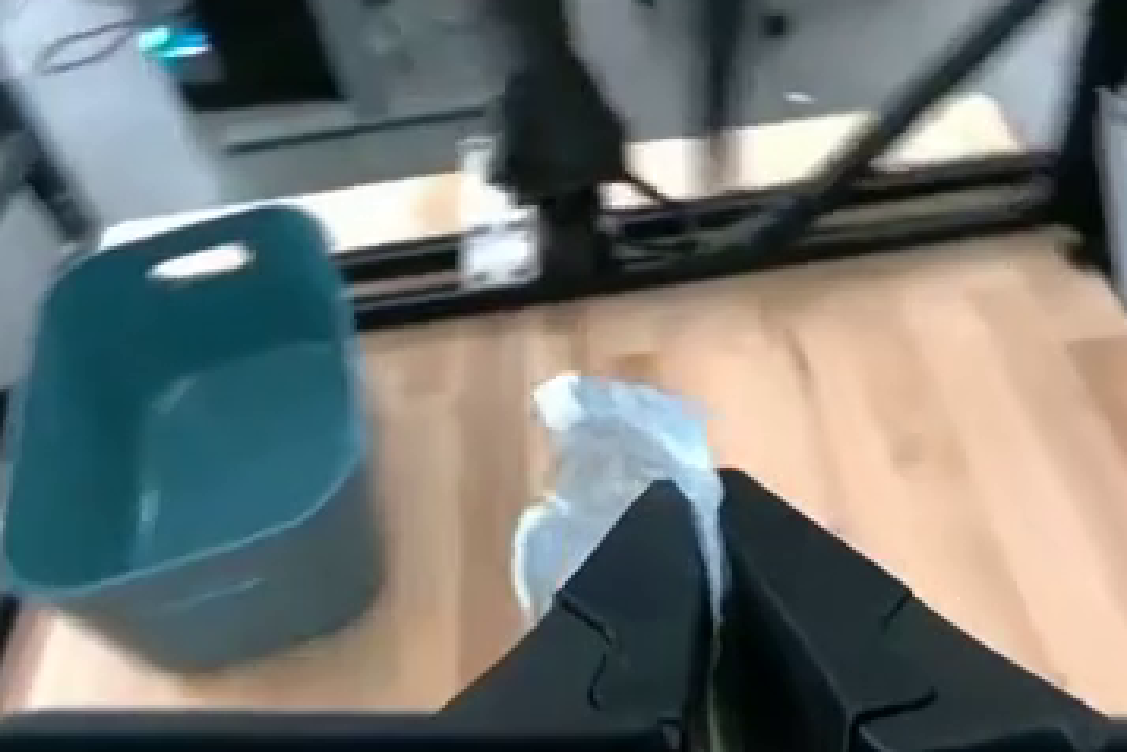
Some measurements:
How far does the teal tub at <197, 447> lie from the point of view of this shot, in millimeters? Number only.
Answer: 701
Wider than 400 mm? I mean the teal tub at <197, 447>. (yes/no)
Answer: no
